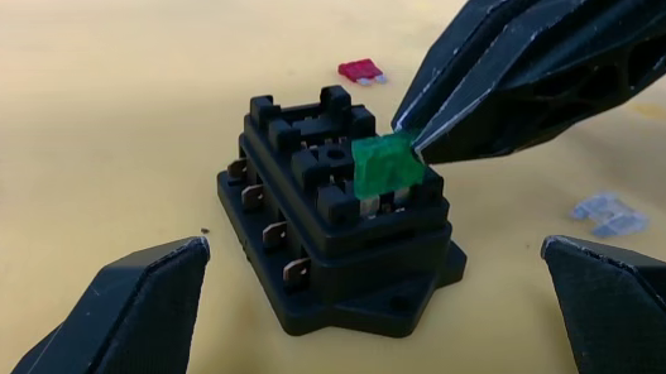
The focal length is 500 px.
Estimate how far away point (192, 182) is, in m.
0.168
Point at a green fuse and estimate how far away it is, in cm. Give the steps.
Position in the image: (384, 163)
Edge pixels: (354, 171), (422, 159)
Span in the image = sqrt((422 - 354)^2 + (171 - 159)^2) = 69 px
True span ≈ 1.5 cm
Distance from the camera = focal length * true span / span in the image = 500 * 1.5 / 69 = 10.9 cm
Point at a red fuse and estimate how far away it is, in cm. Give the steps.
Position in the image: (359, 70)
Edge pixels: (340, 75), (381, 69)
Span in the image = sqrt((381 - 340)^2 + (75 - 69)^2) = 41 px
True span ≈ 2.0 cm
Distance from the camera = focal length * true span / span in the image = 500 * 2.0 / 41 = 24.4 cm
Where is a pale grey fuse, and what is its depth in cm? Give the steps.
Position in the image: (607, 211)
Edge pixels: (584, 199), (631, 233)
Span in the image = sqrt((631 - 584)^2 + (233 - 199)^2) = 58 px
True span ≈ 1.9 cm
Distance from the camera = focal length * true span / span in the image = 500 * 1.9 / 58 = 16.4 cm
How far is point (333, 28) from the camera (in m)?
0.290
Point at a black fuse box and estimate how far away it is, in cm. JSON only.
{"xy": [339, 209], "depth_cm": 10.8}
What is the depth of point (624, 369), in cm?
7.5
